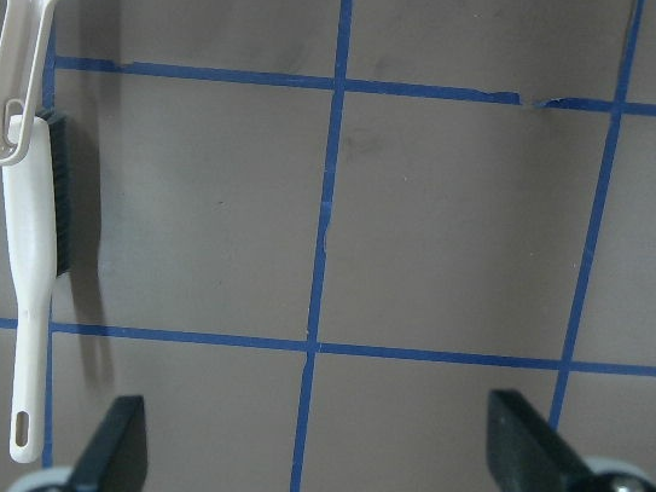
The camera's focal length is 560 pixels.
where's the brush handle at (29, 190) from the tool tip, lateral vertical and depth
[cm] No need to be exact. left 20 centimetres, up 4 centimetres and forward 28 centimetres
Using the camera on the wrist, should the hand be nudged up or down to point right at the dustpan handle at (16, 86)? up
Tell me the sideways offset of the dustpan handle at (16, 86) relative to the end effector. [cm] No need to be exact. left 20 centimetres
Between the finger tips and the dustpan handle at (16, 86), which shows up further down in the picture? the finger tips
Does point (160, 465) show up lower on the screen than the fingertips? yes
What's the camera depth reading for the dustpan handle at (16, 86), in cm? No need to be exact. 40 centimetres
